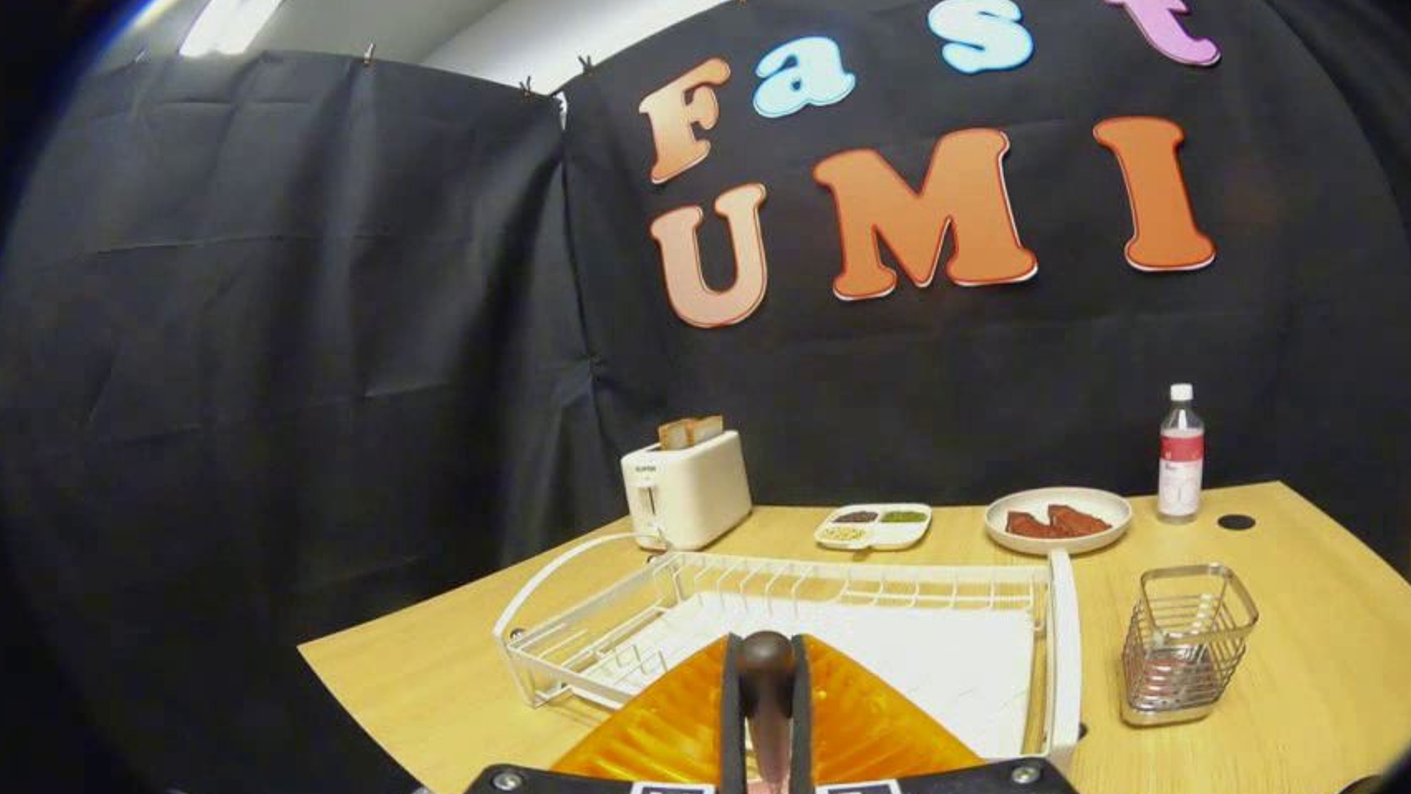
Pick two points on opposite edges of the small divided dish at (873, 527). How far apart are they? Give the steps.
Physical size ~ 15.5 cm
Edges: (817, 527), (928, 527)
Size in pixels = 928 - 817 = 111 px
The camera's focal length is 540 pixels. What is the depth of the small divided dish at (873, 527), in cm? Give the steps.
Depth = focal length * physical size / size in pixels = 540 * 15.5 / 111 = 75.4 cm
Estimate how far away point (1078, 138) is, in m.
0.692
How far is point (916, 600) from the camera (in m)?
0.483
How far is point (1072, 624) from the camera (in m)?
0.223
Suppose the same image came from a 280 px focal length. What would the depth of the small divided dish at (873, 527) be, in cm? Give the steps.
Depth = focal length * physical size / size in pixels = 280 * 15.5 / 111 = 39.1 cm
